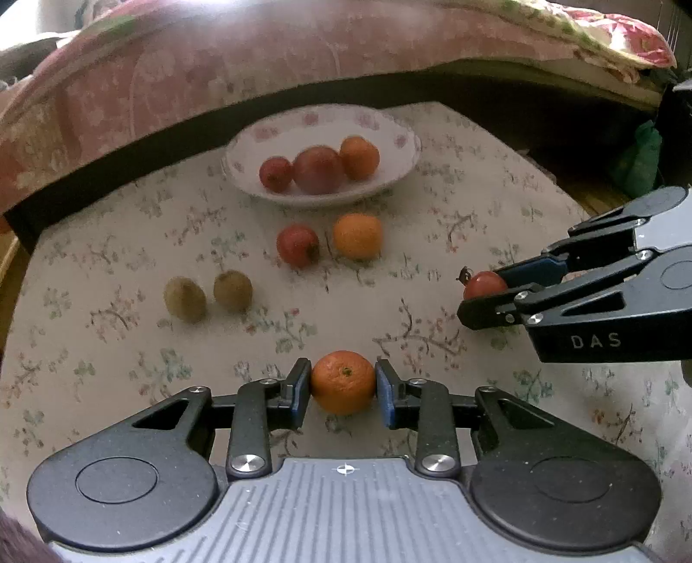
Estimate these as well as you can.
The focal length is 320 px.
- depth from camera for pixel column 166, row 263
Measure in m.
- roughly 0.230 meters
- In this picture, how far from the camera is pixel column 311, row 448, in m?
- roughly 0.150 meters
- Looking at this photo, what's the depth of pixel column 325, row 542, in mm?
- roughly 39 millimeters
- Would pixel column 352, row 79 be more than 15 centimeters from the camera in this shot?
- yes
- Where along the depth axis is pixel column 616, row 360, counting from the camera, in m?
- roughly 0.079 meters
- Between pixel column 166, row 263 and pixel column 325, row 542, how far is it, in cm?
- roughly 24.5 centimeters
